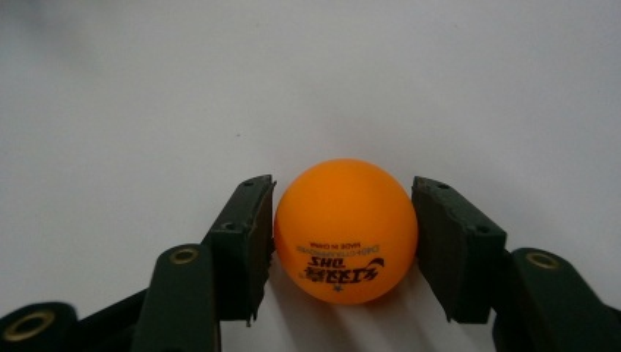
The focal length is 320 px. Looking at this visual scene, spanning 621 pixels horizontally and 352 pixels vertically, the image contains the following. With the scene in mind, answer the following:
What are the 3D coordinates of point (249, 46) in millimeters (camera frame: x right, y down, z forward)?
(-31, -66, 162)

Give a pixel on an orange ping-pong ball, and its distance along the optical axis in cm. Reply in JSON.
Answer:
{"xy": [344, 228], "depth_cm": 6.3}

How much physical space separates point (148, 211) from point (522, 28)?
0.195 metres

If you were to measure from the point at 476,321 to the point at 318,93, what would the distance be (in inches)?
4.19

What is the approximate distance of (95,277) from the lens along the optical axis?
4.16 inches

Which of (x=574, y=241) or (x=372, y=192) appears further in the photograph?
(x=574, y=241)

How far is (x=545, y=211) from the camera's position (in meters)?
0.111

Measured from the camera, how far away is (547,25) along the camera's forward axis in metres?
0.162

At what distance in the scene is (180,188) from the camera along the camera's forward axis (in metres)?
0.122

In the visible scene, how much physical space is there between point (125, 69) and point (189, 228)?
97 millimetres

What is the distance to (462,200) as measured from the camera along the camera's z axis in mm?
77

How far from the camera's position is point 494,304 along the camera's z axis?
0.217 ft

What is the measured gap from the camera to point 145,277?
0.105m

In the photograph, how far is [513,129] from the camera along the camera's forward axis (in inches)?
5.10

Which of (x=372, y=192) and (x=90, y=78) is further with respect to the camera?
(x=90, y=78)

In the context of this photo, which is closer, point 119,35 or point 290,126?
point 290,126

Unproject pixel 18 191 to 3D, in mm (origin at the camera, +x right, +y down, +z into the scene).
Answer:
(-115, 6, 124)

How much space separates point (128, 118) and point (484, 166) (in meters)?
0.150
